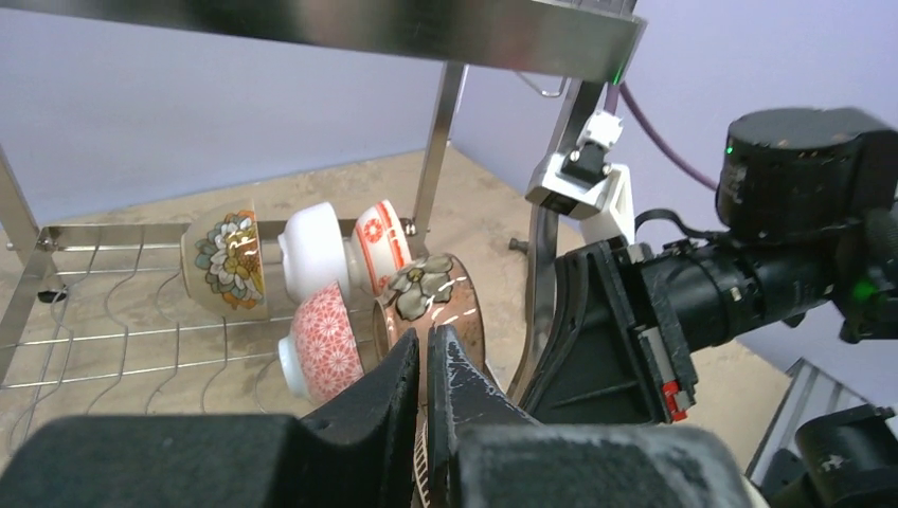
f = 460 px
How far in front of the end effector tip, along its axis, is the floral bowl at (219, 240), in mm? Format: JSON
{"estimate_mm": 181}
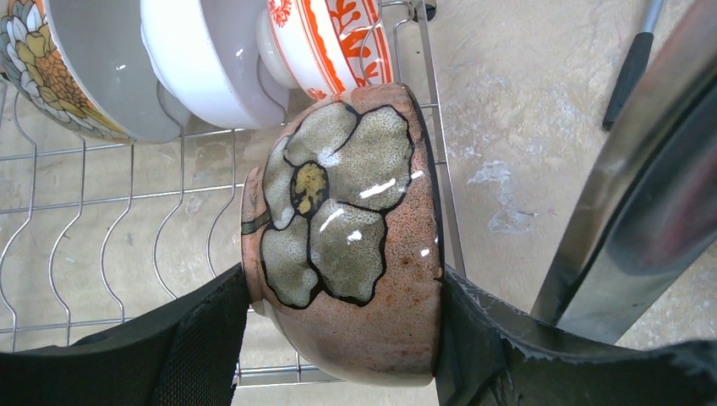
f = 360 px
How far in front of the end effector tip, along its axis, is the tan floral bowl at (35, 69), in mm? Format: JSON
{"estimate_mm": 88}
